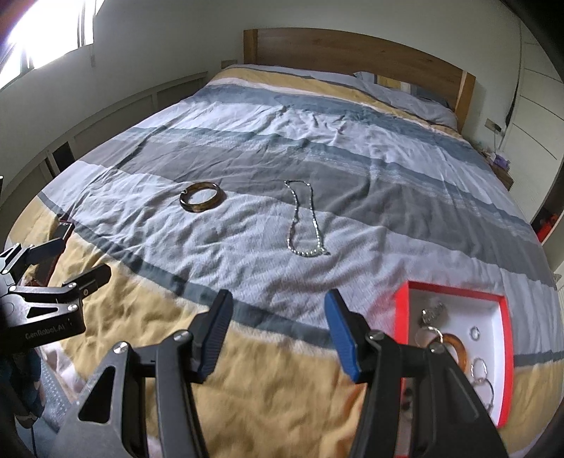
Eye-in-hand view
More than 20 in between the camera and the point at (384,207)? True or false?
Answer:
False.
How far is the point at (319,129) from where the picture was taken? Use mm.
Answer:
About 596 mm.
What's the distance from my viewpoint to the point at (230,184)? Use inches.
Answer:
About 15.0 in.
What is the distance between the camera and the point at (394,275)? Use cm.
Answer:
About 26.2 cm.
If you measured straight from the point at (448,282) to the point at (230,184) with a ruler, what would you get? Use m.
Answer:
About 0.402 m.
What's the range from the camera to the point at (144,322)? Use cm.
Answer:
About 20.7 cm.
